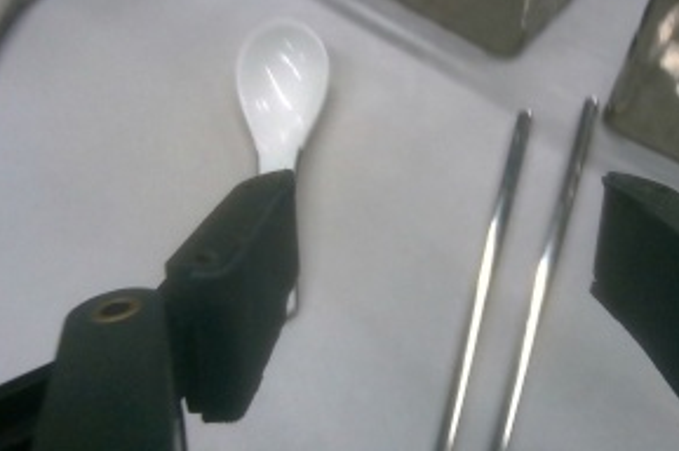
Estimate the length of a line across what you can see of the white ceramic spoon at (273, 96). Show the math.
Actual size ≈ 3.9 cm
Edge pixels: (238, 96), (325, 96)
Apparent size = 325 - 238 = 87 px
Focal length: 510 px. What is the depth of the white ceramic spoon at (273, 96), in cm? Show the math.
Depth = focal length × actual size / apparent size = 510 × 3.9 / 87 = 22.9 cm
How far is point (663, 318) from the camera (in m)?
0.080
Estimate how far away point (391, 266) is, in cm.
19.6
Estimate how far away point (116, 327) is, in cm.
6.1
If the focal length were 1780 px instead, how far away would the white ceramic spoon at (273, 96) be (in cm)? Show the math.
Depth = focal length × actual size / apparent size = 1780 × 3.9 / 87 = 79.8 cm
